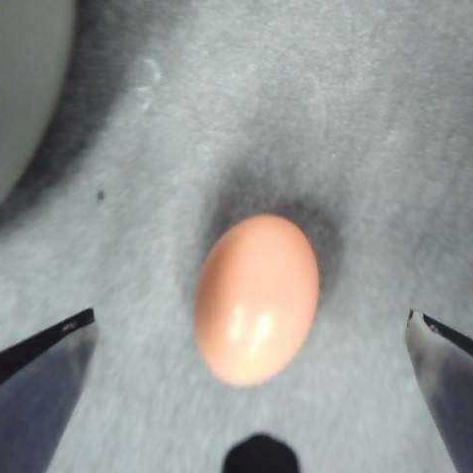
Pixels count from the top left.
From the lens, the egg at pixel <256, 299> is about 6 inches away.
